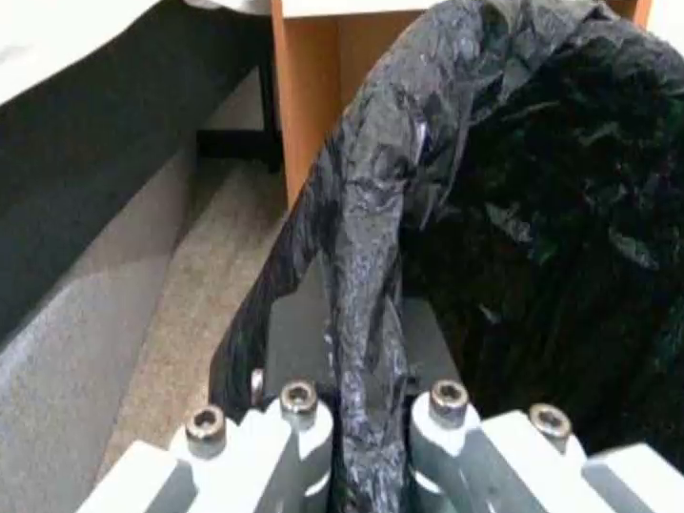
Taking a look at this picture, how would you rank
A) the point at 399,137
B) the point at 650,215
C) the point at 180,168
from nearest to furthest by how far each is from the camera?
the point at 399,137, the point at 650,215, the point at 180,168

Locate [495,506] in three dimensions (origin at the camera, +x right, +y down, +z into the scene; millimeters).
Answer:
(26, 32, 80)

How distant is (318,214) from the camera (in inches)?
5.34

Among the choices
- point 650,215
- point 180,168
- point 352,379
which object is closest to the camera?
point 352,379

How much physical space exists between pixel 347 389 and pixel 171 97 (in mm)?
471

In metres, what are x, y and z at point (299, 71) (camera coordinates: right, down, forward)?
(-0.059, -0.188, 0.639)

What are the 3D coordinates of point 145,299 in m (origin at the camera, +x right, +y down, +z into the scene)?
(-0.264, 0.043, 0.601)

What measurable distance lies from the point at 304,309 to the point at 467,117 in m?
0.065

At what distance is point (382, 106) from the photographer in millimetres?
124

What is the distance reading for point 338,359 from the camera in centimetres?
10.2

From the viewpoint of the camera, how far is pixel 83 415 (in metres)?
0.422

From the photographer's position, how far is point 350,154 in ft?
0.399

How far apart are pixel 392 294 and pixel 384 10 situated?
18.33 inches

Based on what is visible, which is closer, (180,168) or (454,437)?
(454,437)

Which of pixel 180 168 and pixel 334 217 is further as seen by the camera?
pixel 180 168

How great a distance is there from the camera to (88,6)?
0.282m

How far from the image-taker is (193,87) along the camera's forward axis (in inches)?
21.98

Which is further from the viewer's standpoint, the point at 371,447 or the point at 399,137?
the point at 399,137

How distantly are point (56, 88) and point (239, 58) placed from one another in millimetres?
411

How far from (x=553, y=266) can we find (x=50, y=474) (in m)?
0.393

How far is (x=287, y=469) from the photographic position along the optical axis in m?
0.082

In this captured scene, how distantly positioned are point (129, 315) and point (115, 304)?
0.043 metres

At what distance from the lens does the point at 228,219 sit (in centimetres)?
82.6
